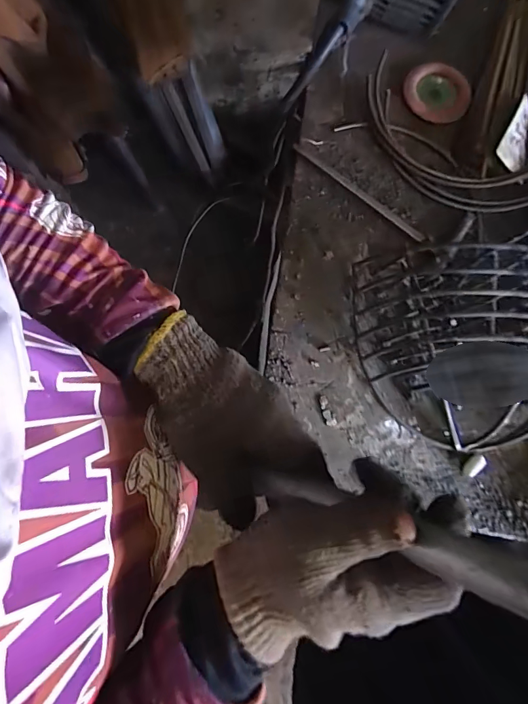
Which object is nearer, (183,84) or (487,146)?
(487,146)

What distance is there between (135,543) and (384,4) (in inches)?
24.44

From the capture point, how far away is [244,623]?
0.25m

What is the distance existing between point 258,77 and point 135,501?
45.48 inches

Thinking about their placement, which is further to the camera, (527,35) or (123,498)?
(527,35)

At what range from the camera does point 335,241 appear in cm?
44.6

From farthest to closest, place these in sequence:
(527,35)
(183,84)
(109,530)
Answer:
(183,84)
(527,35)
(109,530)

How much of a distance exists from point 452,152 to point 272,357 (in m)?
0.34

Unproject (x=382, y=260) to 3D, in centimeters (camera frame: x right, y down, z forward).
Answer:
(12.6, -10.3, 43.5)

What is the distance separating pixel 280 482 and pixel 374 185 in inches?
13.96

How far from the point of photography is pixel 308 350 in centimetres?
43.2

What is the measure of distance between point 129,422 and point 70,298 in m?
0.10

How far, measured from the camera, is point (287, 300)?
43.1 cm

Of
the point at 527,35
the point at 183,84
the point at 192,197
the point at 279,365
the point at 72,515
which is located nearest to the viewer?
the point at 72,515

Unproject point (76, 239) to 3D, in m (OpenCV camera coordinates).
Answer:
(-0.144, -0.087, 0.282)

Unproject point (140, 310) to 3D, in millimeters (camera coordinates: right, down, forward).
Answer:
(-92, -32, 284)

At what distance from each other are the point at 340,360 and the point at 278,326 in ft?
0.24

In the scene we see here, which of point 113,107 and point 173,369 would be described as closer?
point 173,369

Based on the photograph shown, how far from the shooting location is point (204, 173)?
1.22 meters

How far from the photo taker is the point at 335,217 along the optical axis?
0.45 metres

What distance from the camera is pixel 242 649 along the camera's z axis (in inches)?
10.08

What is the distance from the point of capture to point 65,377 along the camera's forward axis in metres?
0.24

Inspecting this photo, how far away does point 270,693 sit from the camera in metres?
1.30
